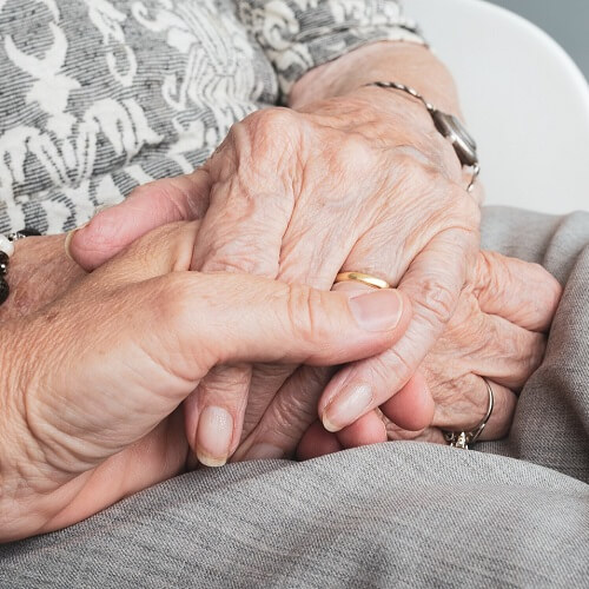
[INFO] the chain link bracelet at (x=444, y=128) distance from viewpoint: 14.8 inches
